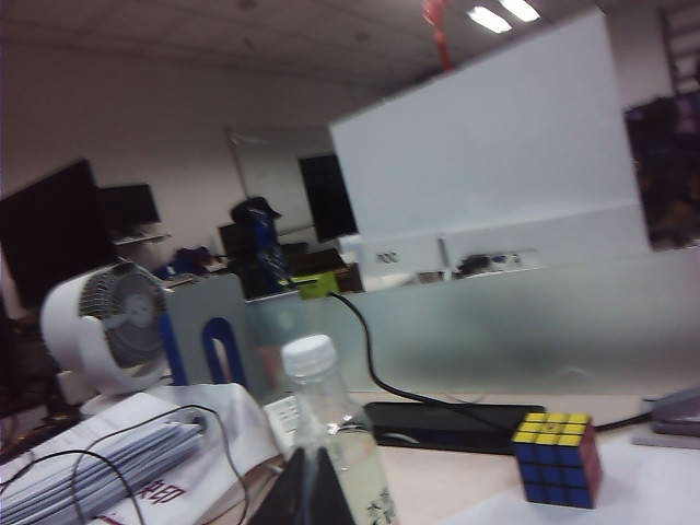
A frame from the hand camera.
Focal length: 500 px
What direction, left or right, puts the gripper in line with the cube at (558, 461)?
From the hand's current position, the cube at (558, 461) is to the right.
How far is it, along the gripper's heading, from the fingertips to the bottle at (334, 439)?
The forward offset of the bottle at (334, 439) from the gripper's fingertips along the tool axis is 18.8 cm.
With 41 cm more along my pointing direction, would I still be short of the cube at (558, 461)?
nope
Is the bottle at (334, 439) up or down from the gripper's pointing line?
In the gripper's frame, the vertical direction toward the bottle at (334, 439) is down.
